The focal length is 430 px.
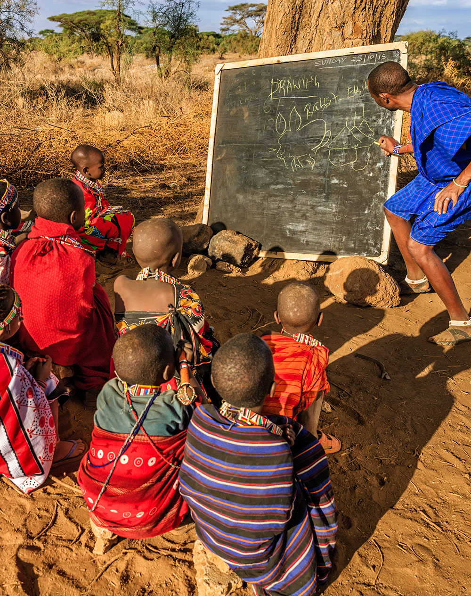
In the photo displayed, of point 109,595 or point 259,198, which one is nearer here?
point 109,595

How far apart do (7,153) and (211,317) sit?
5447mm

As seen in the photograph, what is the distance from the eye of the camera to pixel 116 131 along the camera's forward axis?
28.9 feet

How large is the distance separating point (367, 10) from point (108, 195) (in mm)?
4086

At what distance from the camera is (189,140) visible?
863cm

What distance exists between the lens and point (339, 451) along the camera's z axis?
246cm

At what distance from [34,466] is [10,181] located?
571cm

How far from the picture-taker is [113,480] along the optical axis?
69.8 inches

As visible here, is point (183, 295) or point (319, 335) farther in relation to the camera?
point (319, 335)

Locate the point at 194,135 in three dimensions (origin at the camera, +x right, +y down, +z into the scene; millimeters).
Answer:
(-832, -3276, 8719)

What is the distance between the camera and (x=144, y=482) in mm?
1771

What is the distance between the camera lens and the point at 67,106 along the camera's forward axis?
10078 mm

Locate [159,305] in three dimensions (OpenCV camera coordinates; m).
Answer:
(-0.40, 0.04, 2.26)

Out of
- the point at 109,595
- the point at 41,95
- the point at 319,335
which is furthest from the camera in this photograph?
the point at 41,95

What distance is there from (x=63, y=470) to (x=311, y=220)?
10.4 ft

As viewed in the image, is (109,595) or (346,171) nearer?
(109,595)

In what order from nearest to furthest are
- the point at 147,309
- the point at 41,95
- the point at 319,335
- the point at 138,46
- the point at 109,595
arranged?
the point at 109,595 → the point at 147,309 → the point at 319,335 → the point at 41,95 → the point at 138,46

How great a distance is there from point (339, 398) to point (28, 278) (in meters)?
2.05

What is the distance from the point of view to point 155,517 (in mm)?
1802

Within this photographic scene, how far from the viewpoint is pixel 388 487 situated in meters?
2.23

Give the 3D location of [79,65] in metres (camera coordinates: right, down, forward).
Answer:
(-7.59, -11.30, 21.00)

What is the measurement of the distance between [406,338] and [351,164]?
1.73 metres

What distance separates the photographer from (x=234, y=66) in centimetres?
466
